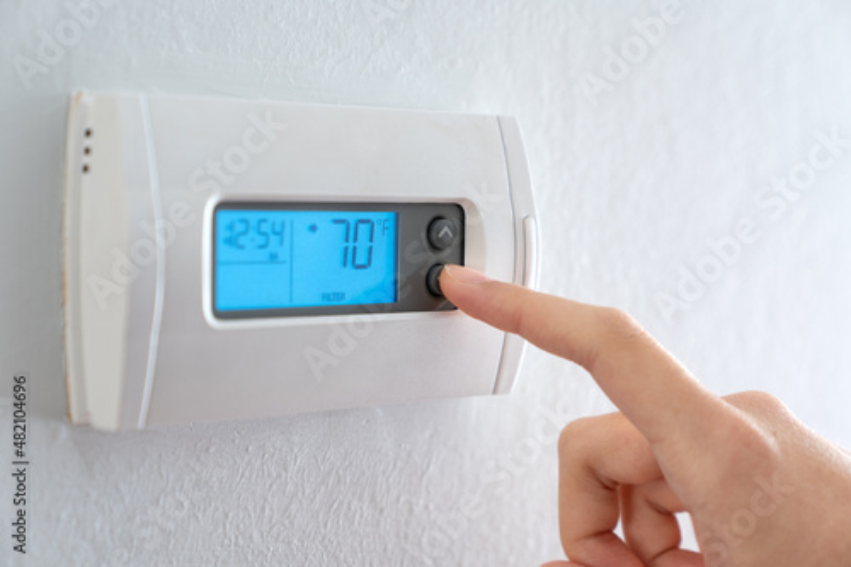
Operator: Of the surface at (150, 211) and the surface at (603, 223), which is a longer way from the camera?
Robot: the surface at (603, 223)
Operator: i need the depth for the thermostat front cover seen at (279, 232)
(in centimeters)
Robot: approximately 31.7 cm
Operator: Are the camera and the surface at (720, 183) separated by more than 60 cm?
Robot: no
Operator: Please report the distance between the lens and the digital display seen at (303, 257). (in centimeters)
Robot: approximately 32.2 cm
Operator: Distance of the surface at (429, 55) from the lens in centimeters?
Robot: approximately 36.1 cm
